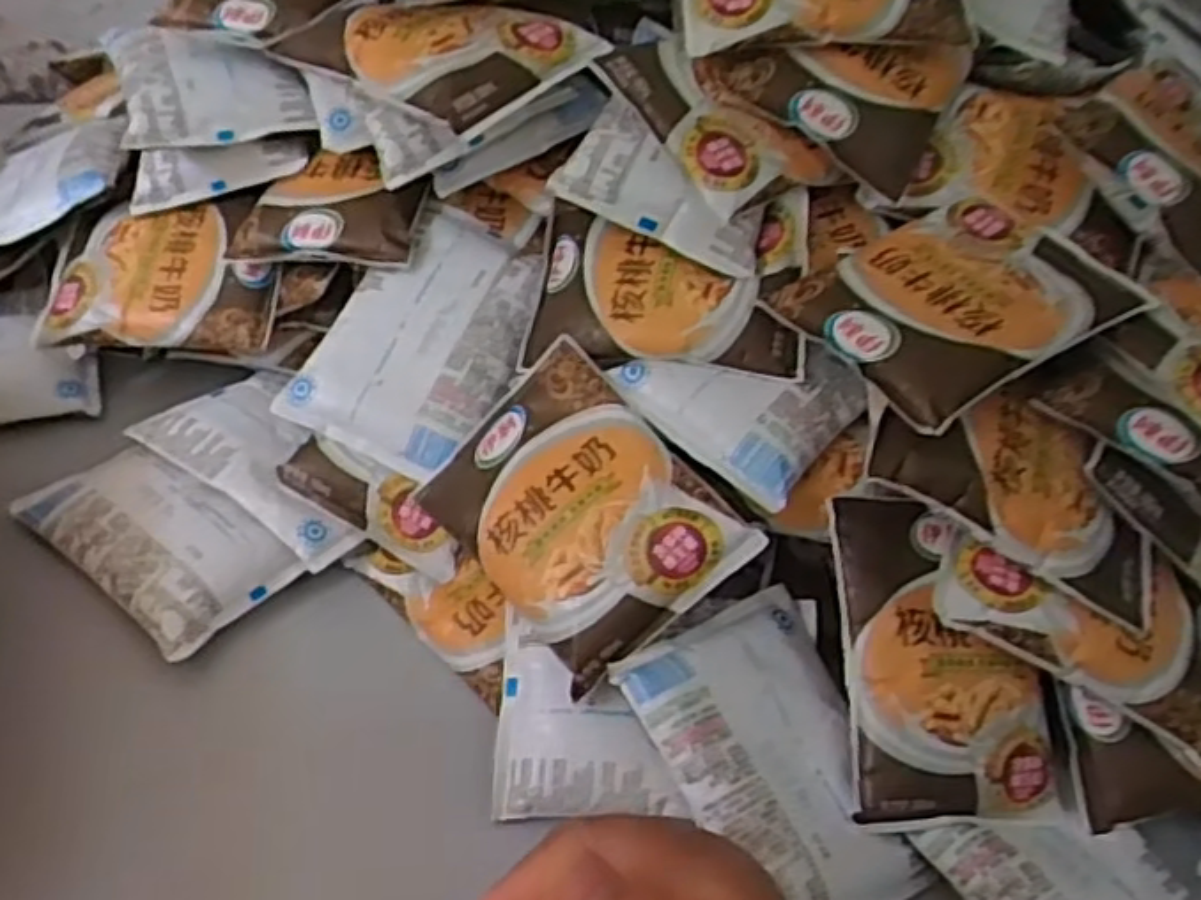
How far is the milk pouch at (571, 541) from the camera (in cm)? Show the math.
Opposite edges: (482, 420), (677, 618)
Actual size ≈ 11.7 cm
Size in pixels = √((677 − 482)² + (618 − 420)²) = 278 px
Focal length ≈ 1080 px
Distance = focal length × actual size / size in pixels = 1080 × 11.7 / 278 = 45.5 cm
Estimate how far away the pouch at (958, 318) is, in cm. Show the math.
Opposite edges: (767, 301), (1151, 306)
Actual size ≈ 16.1 cm
Size in pixels = √((1151 − 767)² + (306 − 301)²) = 384 px
Distance = focal length × actual size / size in pixels = 1080 × 16.1 / 384 = 45.3 cm
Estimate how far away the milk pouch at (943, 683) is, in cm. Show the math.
Opposite edges: (906, 499), (933, 826)
Actual size ≈ 13.0 cm
Size in pixels = √((933 − 906)² + (826 − 499)²) = 328 px
Distance = focal length × actual size / size in pixels = 1080 × 13.0 / 328 = 42.8 cm
